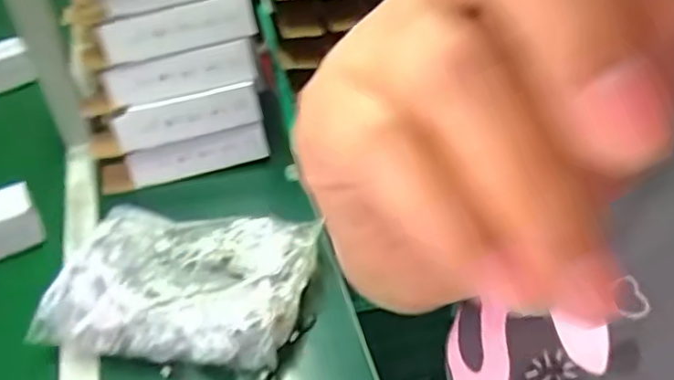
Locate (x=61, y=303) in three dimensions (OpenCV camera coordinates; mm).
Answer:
(-309, 128, 686)

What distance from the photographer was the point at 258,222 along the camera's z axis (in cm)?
79.6

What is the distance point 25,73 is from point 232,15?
1.537 ft

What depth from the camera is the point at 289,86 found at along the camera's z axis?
101.8 cm

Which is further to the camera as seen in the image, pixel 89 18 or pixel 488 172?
pixel 89 18

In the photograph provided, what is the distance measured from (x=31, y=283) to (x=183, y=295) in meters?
0.25

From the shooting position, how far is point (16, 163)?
3.672 feet

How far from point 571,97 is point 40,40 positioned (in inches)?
46.48

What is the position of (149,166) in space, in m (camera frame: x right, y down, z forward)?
(-0.275, -0.034, 0.898)

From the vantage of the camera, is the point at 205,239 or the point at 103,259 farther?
the point at 205,239

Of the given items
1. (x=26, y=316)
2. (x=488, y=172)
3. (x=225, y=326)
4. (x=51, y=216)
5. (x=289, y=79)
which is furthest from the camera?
(x=51, y=216)

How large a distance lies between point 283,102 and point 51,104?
432 mm

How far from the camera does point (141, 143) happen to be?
87.5 centimetres

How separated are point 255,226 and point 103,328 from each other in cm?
22.1

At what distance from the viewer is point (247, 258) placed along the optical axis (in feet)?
2.55

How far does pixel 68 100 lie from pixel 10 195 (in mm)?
310

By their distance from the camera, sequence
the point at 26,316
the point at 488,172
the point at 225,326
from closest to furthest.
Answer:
the point at 488,172 → the point at 225,326 → the point at 26,316

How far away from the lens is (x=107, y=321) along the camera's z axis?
0.68 meters

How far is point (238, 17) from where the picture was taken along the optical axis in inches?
33.00

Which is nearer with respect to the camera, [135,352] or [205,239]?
[135,352]

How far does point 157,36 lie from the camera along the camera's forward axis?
2.677 feet

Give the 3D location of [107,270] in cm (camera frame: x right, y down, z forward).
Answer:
(-25.8, 9.1, 68.8)

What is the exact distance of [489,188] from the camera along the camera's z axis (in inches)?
4.01
